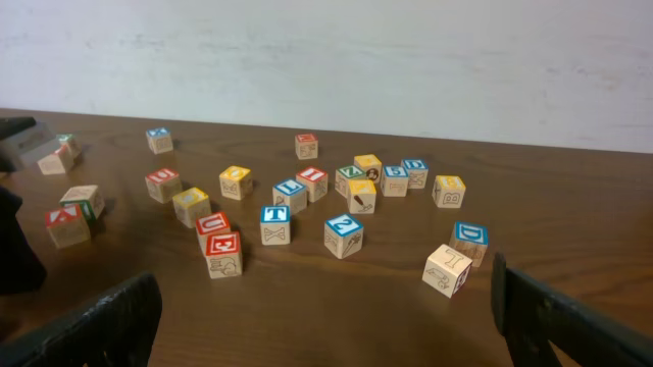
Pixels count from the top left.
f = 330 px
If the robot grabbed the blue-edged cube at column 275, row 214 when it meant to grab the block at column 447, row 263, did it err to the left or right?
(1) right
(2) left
2
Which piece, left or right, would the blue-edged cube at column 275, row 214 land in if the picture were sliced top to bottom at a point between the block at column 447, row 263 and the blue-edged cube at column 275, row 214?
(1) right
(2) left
2
